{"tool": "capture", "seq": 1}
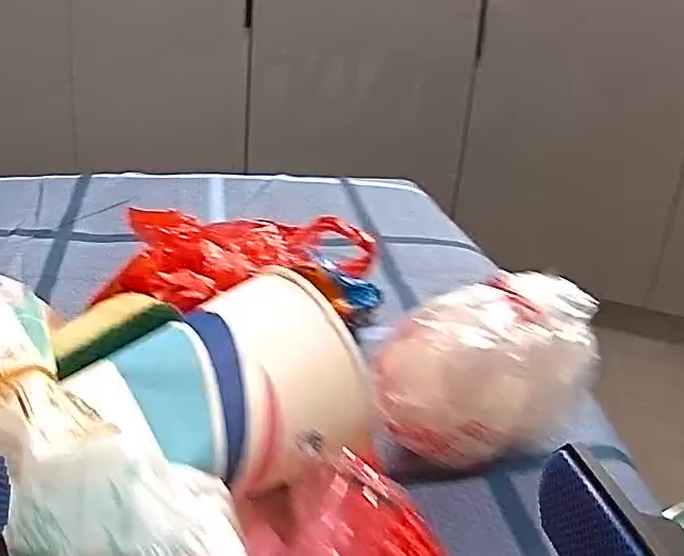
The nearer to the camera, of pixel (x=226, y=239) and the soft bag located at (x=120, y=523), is the soft bag located at (x=120, y=523).
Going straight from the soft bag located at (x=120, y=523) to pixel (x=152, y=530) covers 0.7cm.
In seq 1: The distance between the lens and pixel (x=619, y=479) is 26.9cm.
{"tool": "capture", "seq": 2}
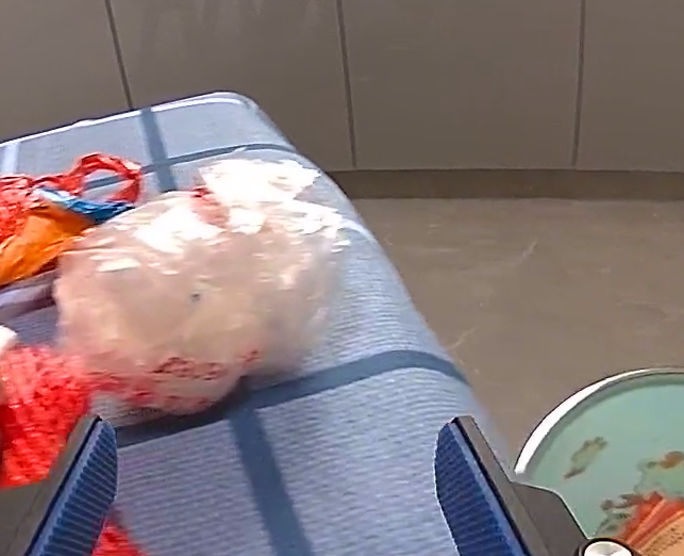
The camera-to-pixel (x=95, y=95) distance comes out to 119.7cm.
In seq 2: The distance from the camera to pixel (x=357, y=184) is 127.8cm.
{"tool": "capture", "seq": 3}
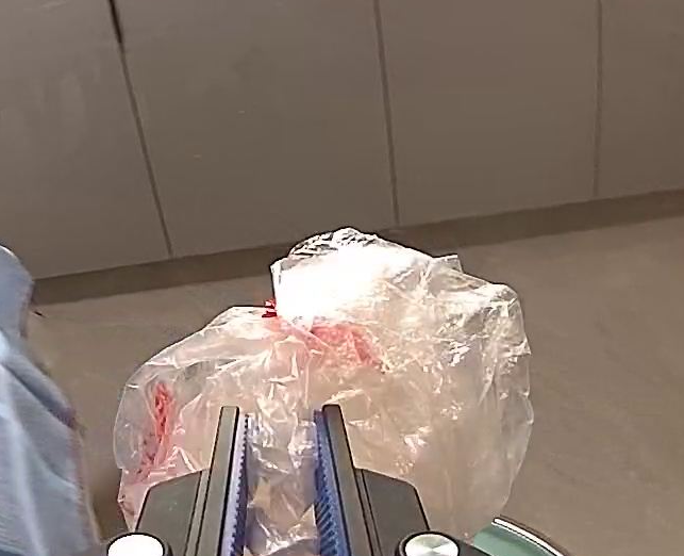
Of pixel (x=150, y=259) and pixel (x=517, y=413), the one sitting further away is pixel (x=150, y=259).
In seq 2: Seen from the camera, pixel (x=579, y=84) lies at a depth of 109.7cm.
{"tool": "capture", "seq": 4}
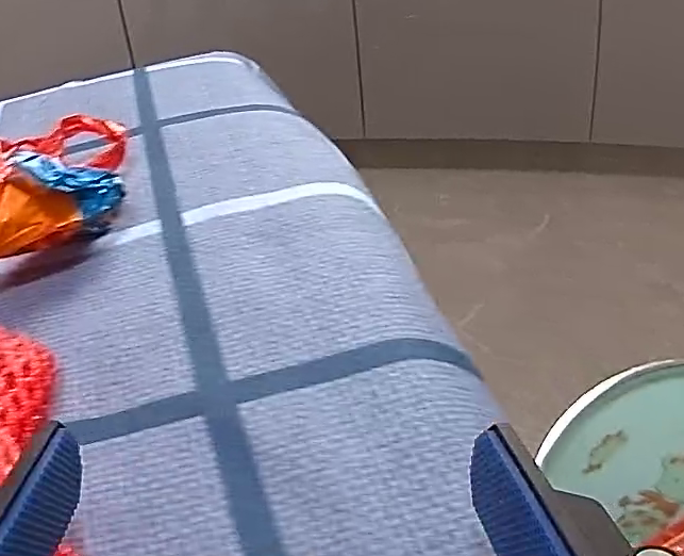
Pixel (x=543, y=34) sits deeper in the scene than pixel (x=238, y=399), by 83.7cm.
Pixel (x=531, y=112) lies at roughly 112.9cm from the camera.
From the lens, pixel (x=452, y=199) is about 118.0cm away.
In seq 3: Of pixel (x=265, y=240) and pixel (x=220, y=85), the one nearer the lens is pixel (x=220, y=85).
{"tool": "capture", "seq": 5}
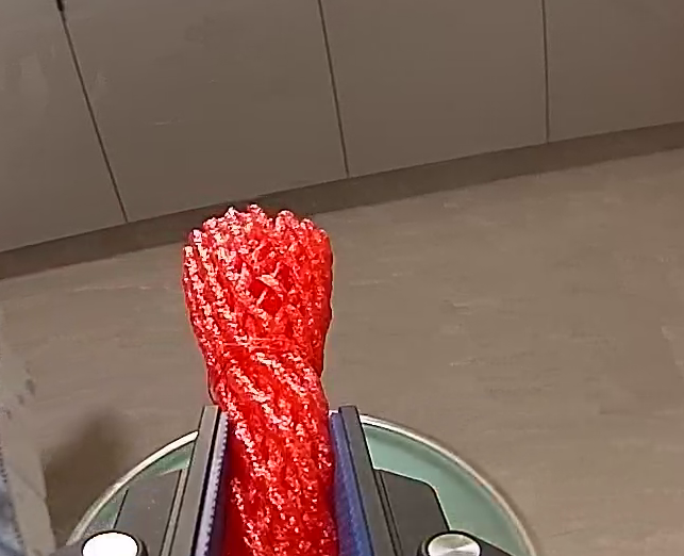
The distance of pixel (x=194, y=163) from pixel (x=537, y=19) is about 68.1cm.
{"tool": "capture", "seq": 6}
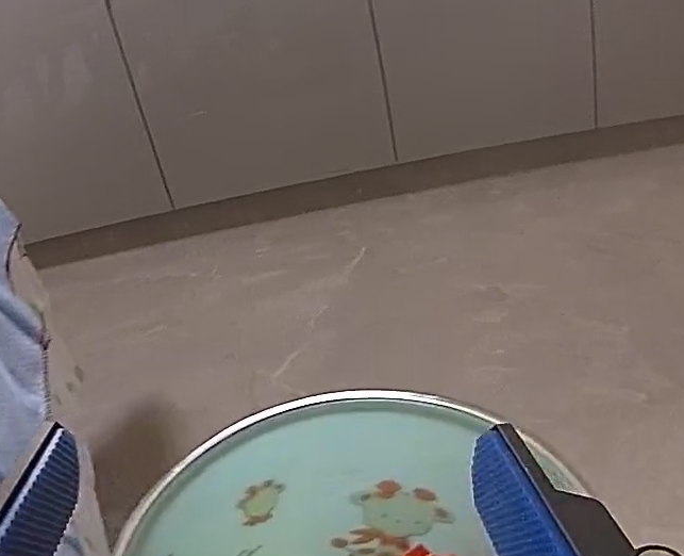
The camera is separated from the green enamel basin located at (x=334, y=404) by 32.0cm.
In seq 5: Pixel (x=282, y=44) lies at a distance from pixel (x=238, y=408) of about 102.3cm.
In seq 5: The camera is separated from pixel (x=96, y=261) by 125.9cm.
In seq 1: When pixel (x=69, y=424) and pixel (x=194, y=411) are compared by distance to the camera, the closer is pixel (x=69, y=424).
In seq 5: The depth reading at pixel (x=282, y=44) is 105.3cm.
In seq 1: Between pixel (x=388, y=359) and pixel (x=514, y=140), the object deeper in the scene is pixel (x=514, y=140).
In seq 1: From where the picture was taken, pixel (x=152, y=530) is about 12.2cm away.
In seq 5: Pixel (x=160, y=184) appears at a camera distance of 116.3cm.
